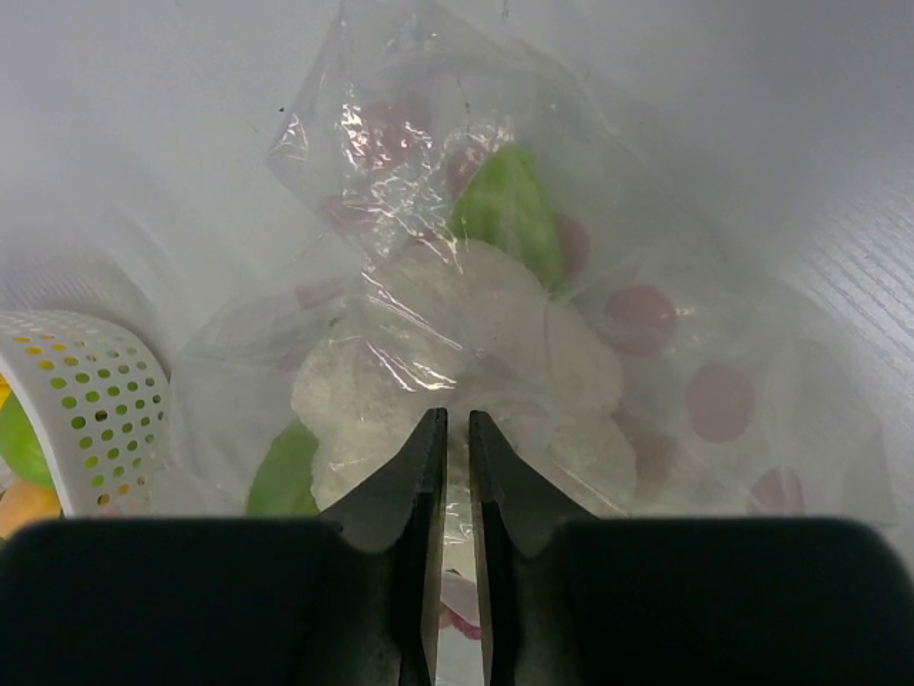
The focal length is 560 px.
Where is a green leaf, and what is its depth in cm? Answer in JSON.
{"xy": [503, 210], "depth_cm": 20.3}
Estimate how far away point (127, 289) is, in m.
0.353
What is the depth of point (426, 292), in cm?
18.8
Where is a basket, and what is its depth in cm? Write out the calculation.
Position in the image: (90, 386)
Edges: (26, 413), (166, 413)
Span in pixels = 166 − 26 = 140 px
True span ≈ 7.8 cm
Depth = focal length × true span / span in pixels = 560 × 7.8 / 140 = 31.2 cm
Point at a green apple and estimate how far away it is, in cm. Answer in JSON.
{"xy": [20, 449], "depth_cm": 30.6}
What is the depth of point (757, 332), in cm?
17.8
